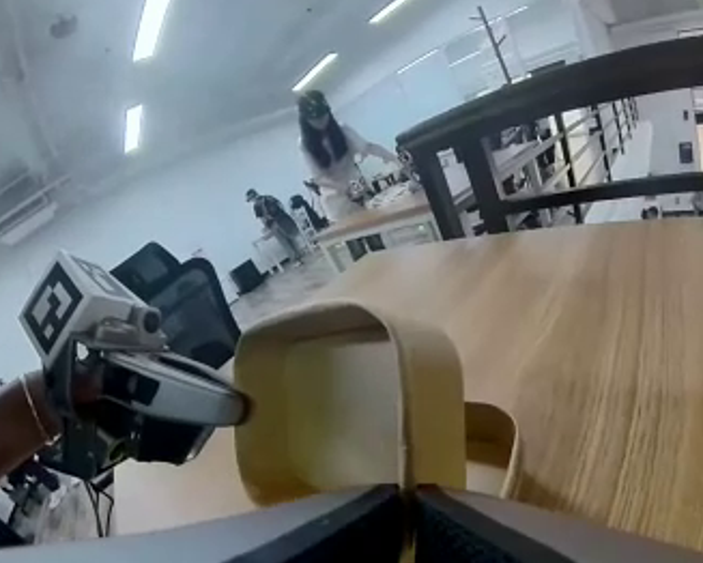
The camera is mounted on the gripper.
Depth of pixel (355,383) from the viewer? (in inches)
6.4 in

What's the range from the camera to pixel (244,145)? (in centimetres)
553.0 cm

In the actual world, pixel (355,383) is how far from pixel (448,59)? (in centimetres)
576.0 cm

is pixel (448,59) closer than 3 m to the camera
No

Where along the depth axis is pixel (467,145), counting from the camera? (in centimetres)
67.1 cm

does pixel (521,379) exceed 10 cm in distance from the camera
Yes

